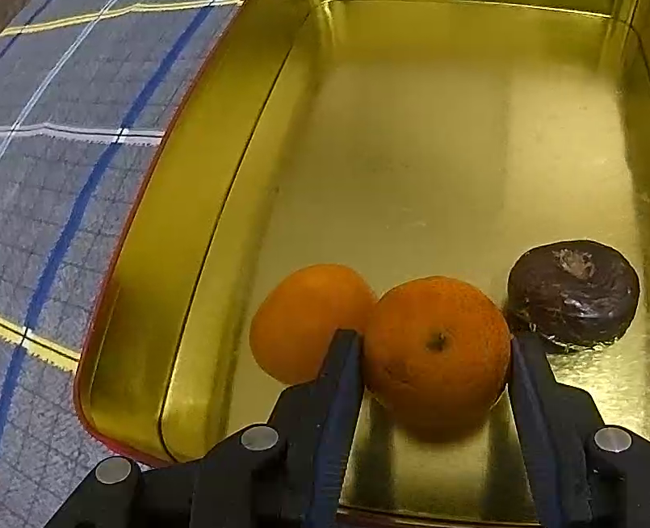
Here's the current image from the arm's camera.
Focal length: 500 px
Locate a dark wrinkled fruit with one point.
573,292
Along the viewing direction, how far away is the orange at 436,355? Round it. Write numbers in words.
Four inches.
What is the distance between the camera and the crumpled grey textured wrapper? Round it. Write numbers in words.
No crumpled grey textured wrapper in this image.
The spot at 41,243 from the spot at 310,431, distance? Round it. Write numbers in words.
Seven inches.
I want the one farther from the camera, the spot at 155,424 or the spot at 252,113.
The spot at 252,113.
